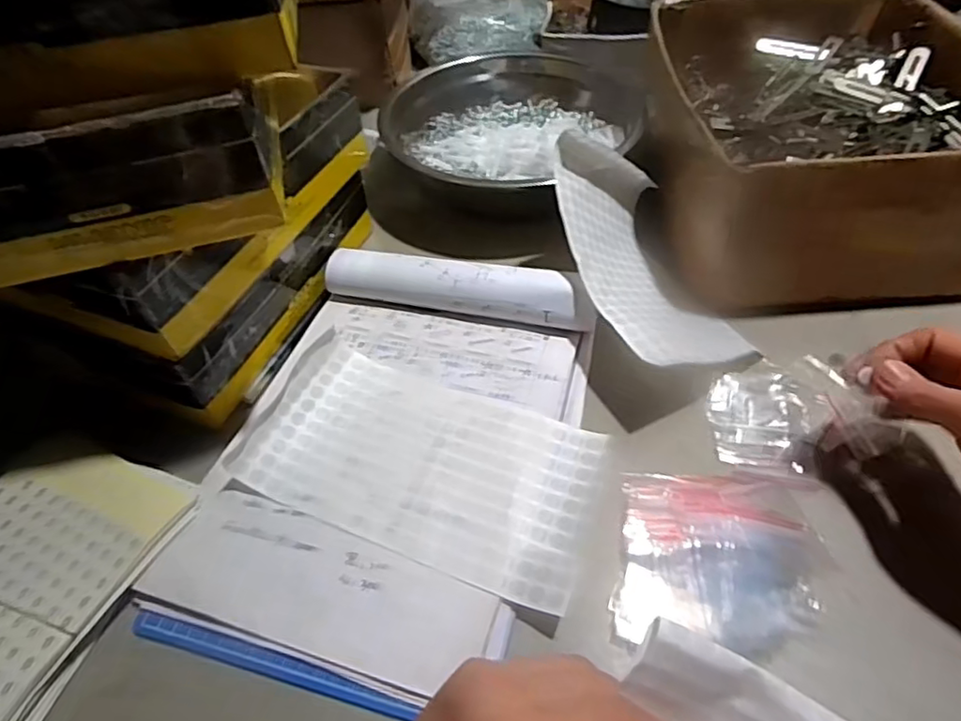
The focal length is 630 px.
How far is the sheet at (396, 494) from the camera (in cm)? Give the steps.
Opposite edges: (258, 425), (583, 544)
Physical span ≈ 22.9 cm
Span in the image = sqrt((583 - 258)^2 + (544 - 425)^2) = 346 px
Distance from the camera = focal length * physical span / span in the image = 630 * 22.9 / 346 = 41.7 cm
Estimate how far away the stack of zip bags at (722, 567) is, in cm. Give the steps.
Opposite edges: (622, 567), (835, 567)
Physical span ≈ 12.8 cm
Span in the image = 835 - 622 = 213 px
Distance from the camera = focal length * physical span / span in the image = 630 * 12.8 / 213 = 37.9 cm
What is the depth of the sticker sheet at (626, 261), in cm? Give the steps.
Opposite edges: (565, 131), (713, 365)
Physical span ≈ 21.4 cm
Span in the image = sqrt((713 - 565)^2 + (365 - 131)^2) = 277 px
Distance from the camera = focal length * physical span / span in the image = 630 * 21.4 / 277 = 48.7 cm
